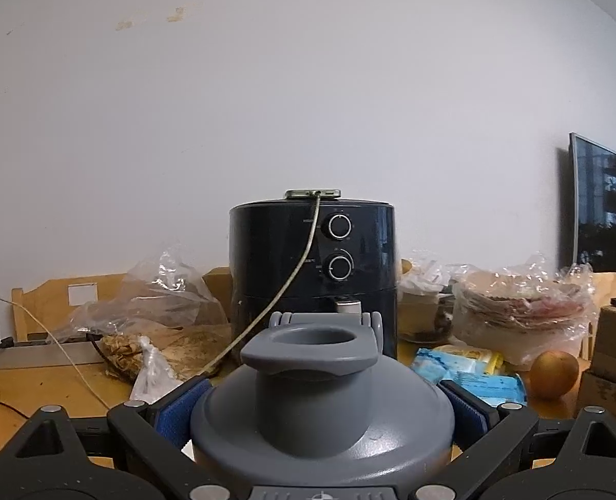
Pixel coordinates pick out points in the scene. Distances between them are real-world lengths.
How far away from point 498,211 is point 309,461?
127.6 cm

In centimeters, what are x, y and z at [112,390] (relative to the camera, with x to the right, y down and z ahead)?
(-32.9, 22.3, 54.3)

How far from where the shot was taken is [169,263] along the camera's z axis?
0.73 metres

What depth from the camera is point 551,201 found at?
1.25m

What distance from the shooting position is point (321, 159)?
0.98 m

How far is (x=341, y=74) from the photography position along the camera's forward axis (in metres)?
0.98

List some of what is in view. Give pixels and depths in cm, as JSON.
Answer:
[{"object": "grey lid", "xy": [322, 410], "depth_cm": 8.1}, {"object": "orange", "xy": [553, 374], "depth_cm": 45.4}]

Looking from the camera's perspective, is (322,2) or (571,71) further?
(571,71)

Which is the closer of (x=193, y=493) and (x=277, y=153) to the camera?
(x=193, y=493)

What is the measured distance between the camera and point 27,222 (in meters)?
0.76

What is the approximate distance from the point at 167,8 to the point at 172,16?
3.4cm

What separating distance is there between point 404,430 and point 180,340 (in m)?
0.69

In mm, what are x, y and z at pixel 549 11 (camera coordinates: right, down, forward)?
(1069, -1141, 1230)

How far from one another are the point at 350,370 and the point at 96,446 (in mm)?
71

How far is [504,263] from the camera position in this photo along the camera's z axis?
47.13 inches

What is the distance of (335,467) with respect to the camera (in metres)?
0.08

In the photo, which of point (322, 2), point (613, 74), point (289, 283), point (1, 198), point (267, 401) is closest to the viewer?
point (267, 401)

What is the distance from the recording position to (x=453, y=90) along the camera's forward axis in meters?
1.09
